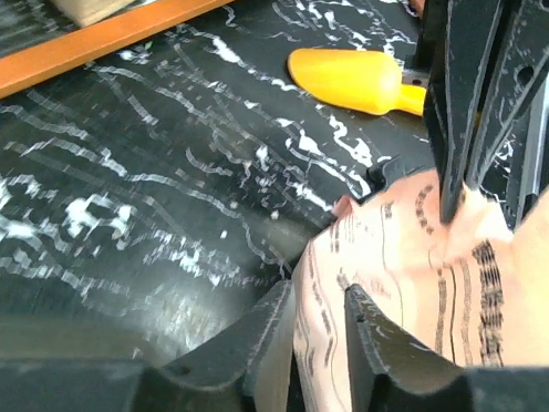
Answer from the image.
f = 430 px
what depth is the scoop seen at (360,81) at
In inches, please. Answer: Approx. 16.3 inches
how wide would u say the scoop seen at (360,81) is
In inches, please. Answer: Approx. 2.1 inches
